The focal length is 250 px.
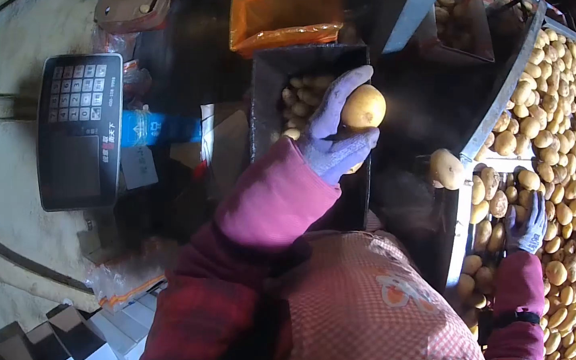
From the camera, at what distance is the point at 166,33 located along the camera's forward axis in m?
1.435

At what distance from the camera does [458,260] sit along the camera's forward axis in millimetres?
329

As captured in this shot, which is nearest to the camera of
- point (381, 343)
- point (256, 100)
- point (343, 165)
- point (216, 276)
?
point (381, 343)

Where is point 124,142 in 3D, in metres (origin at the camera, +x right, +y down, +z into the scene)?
(-0.318, -0.070, 0.397)

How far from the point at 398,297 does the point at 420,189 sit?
0.344 meters

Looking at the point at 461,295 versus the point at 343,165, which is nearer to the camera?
the point at 343,165

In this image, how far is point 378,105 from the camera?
0.740 feet

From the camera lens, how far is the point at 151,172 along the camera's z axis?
146.4cm

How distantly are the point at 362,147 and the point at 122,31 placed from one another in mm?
2121

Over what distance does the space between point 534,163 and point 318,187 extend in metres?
0.492

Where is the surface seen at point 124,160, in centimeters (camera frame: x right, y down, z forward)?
(-101.2, -11.5, 127.7)

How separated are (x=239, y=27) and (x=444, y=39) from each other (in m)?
0.633

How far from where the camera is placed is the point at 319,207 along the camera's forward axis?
24.5 centimetres

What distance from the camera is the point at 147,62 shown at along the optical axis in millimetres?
1514

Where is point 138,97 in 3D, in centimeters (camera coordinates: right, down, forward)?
(-113.0, -59.9, 152.3)

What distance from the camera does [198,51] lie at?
1.328 metres

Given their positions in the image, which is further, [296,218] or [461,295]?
[461,295]

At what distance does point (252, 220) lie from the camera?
0.782 feet

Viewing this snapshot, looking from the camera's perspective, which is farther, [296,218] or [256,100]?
[256,100]

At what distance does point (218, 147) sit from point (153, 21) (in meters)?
1.428

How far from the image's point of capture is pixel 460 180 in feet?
0.989

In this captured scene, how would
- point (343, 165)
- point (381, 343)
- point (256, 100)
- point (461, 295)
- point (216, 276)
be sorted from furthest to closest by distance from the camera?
point (256, 100) > point (461, 295) > point (216, 276) > point (343, 165) > point (381, 343)

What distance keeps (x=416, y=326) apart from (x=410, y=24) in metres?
0.459
